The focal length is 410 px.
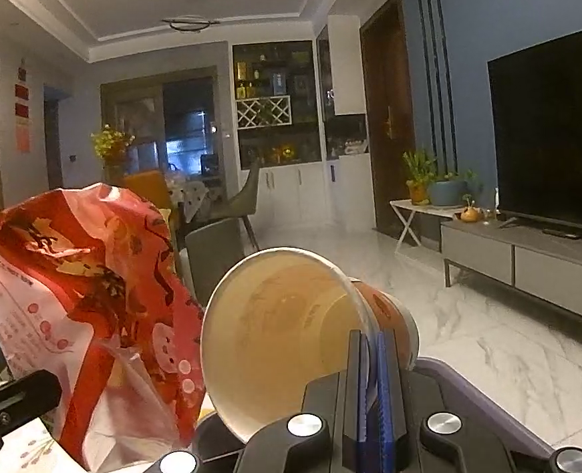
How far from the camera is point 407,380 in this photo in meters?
0.096

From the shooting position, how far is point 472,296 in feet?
6.454

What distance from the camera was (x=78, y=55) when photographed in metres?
3.938

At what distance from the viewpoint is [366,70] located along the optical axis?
4111 mm

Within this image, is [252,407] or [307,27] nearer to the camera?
[252,407]

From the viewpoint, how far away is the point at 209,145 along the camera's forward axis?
15.749 ft

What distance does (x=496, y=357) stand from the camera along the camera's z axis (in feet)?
4.382

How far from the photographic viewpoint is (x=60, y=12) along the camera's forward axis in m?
3.094

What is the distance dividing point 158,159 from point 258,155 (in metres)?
1.220

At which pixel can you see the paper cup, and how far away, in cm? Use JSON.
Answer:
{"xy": [293, 335], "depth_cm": 15.3}

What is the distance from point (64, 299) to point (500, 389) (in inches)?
51.86

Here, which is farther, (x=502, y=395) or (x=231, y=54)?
(x=231, y=54)

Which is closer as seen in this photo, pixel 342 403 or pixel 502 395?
pixel 342 403

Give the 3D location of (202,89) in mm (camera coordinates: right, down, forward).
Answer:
(-1117, -1749, 4696)

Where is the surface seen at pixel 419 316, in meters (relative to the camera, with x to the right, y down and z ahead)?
(0.607, 0.384, 1.887)

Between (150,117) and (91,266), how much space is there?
504.7cm

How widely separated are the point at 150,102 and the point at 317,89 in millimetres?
2046

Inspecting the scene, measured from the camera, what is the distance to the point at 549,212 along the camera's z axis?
157.7 cm
